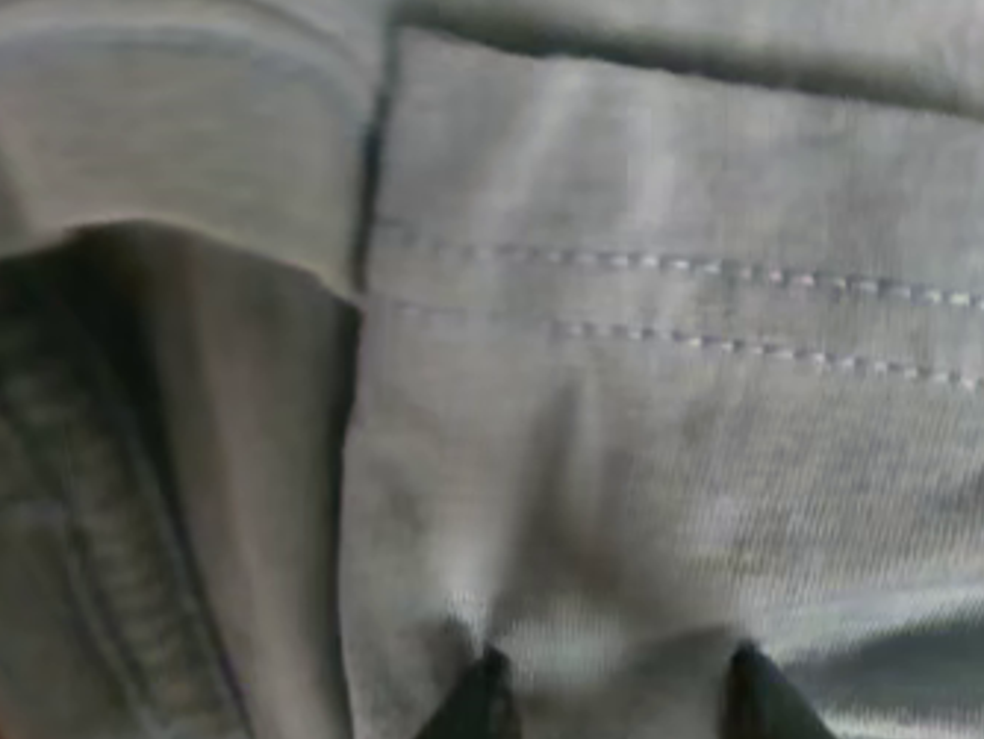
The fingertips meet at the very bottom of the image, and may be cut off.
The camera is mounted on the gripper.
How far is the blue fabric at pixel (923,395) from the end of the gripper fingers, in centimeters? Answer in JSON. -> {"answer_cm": 4.3}
